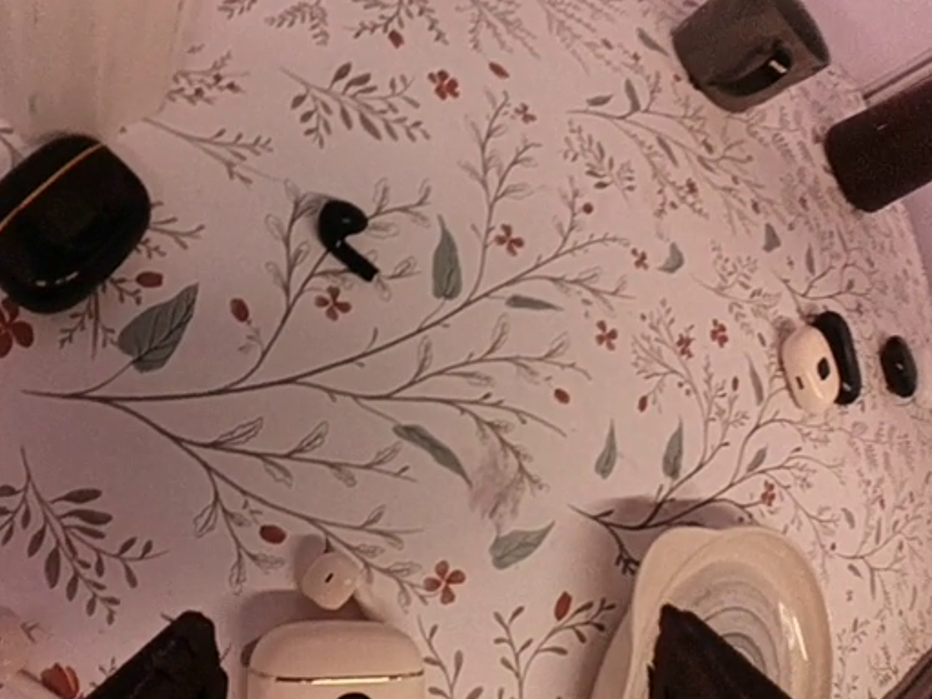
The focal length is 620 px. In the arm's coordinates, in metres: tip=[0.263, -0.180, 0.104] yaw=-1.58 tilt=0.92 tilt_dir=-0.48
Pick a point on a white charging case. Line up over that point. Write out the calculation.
White charging case: pixel (334, 687)
Where the gripper would land: (273, 598)
Error right in the image ≈ 0.010 m
Error up in the image ≈ -0.024 m
Image right, in the arm's axes = (cos(yaw), sin(yaw)) = (cos(-1.58), sin(-1.58)) = (-0.009, -1.000)
Image up, in the arm's axes = (-sin(yaw), cos(yaw)) = (1.000, -0.009)
Move = error right × image right + error up × image up = 0.010 × (-0.009, -1.000) + (-0.024) × (1.000, -0.009) = (-0.024, -0.010) m
New position = tip + move = (0.263, -0.180) + (-0.024, -0.010) = (0.239, -0.190) m
Distance to move = √((-0.024)² + (-0.010)²) = 0.026 m
Lined up to begin with (within 0.02 m)? 0.026 ≥ 0.02, so no
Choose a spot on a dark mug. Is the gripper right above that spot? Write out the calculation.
Dark mug: pixel (750, 42)
Where the gripper would land: (273, 598)
Error right in the image ≈ 0.258 m
Error up in the image ≈ 0.313 m
Image right, in the arm's axes = (cos(yaw), sin(yaw)) = (cos(-1.58), sin(-1.58)) = (-0.009, -1.000)
Image up, in the arm's axes = (-sin(yaw), cos(yaw)) = (1.000, -0.009)
Move = error right × image right + error up × image up = 0.258 × (-0.009, -1.000) + 0.313 × (1.000, -0.009) = (0.311, -0.261) m
New position = tip + move = (0.263, -0.180) + (0.311, -0.261) = (0.574, -0.441) m
Distance to move = √(0.311² + (-0.261)²) = 0.406 m
Lined up (within 0.02 m)? 0.406 ≥ 0.02, so no
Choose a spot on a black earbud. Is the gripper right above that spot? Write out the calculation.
Black earbud: pixel (341, 219)
Where the gripper would land: (273, 598)
Error right in the image ≈ 0.012 m
Error up in the image ≈ 0.125 m
Image right, in the arm's axes = (cos(yaw), sin(yaw)) = (cos(-1.58), sin(-1.58)) = (-0.009, -1.000)
Image up, in the arm's axes = (-sin(yaw), cos(yaw)) = (1.000, -0.009)
Move = error right × image right + error up × image up = 0.012 × (-0.009, -1.000) + 0.125 × (1.000, -0.009) = (0.125, -0.013) m
New position = tip + move = (0.263, -0.180) + (0.125, -0.013) = (0.388, -0.193) m
Distance to move = √(0.125² + (-0.013)²) = 0.126 m
Lined up (within 0.02 m)? 0.126 ≥ 0.02, so no
